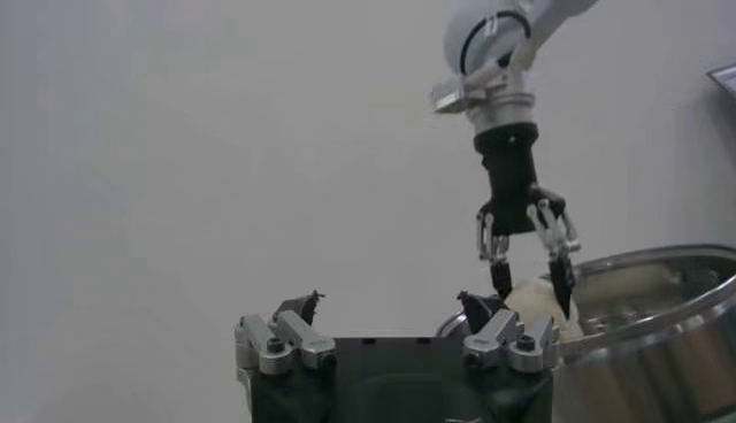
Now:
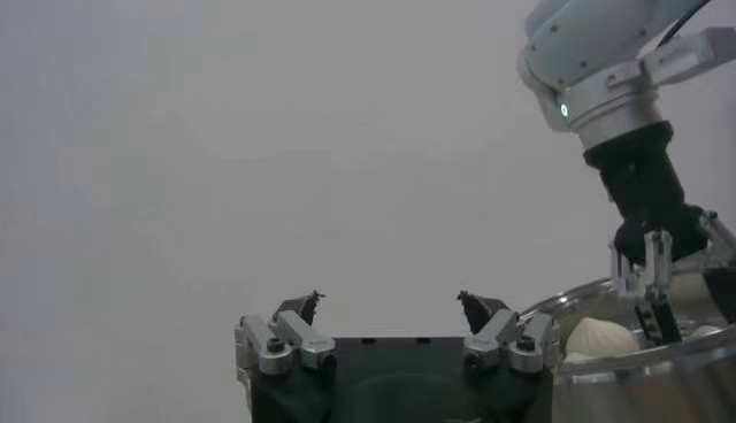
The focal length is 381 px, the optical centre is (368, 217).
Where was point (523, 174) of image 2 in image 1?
hidden
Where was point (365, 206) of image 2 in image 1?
[329, 194]
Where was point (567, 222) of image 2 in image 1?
hidden
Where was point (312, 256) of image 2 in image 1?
[273, 243]
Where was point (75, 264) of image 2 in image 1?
[15, 245]
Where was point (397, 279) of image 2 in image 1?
[359, 269]
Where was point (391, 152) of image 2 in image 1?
[358, 140]
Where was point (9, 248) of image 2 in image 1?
out of view
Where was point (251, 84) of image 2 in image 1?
[215, 63]
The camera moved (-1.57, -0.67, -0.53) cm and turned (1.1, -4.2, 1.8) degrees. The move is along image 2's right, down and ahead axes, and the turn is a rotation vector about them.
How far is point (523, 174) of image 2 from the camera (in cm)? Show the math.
Match in image 1: hidden, so can't triangulate
Depth ≈ 77.5 cm
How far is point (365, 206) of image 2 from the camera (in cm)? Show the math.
Match in image 1: (329, 194)
Lens distortion: small
Corrected for the turn = (329, 194) rotated by (-1.1, 4.2, -1.8) degrees = (356, 202)
Parallax in x = 356 - 365 = -9 px, too small to triangulate
Depth ≈ 74.1 cm
